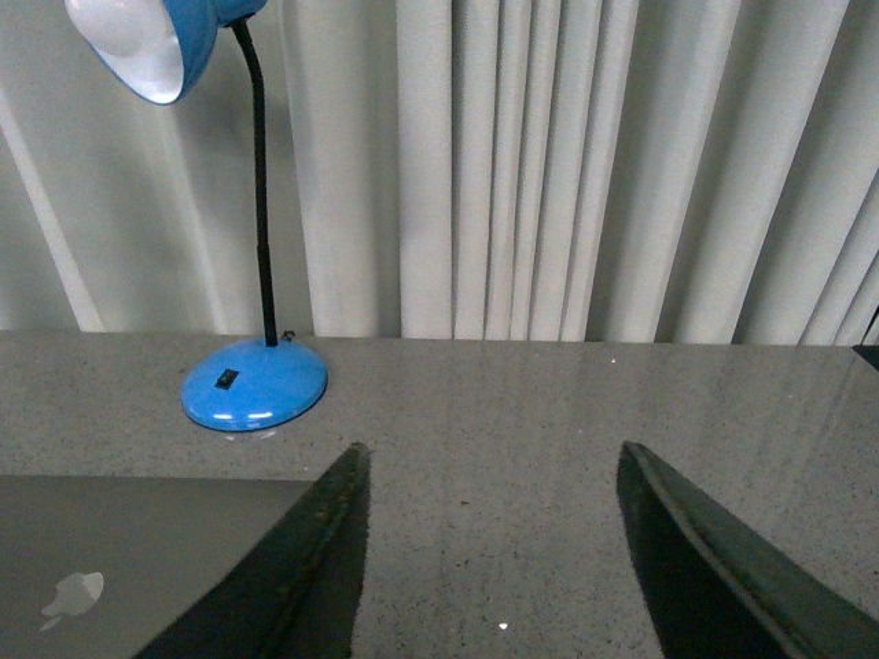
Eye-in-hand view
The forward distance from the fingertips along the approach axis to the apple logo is 0.144 metres.
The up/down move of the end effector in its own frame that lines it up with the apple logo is 0.248 metres down.
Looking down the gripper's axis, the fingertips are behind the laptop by 0.167 metres.
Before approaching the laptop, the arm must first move 0.236 metres to the left and 0.248 metres down.
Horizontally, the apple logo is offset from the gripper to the left.
